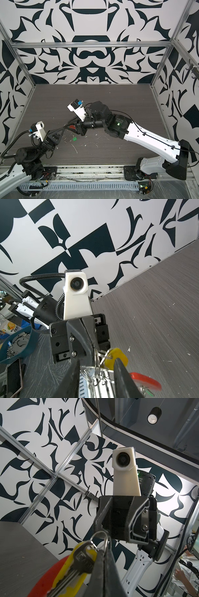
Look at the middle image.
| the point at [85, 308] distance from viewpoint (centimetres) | 20.4 |
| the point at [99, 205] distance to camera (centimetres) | 46.2 |
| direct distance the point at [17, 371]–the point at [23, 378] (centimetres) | 5.2 |
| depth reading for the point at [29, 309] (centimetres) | 28.8 |
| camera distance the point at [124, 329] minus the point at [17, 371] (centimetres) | -7.5 |
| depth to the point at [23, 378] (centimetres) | 53.9 |
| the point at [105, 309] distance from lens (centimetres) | 59.0 |
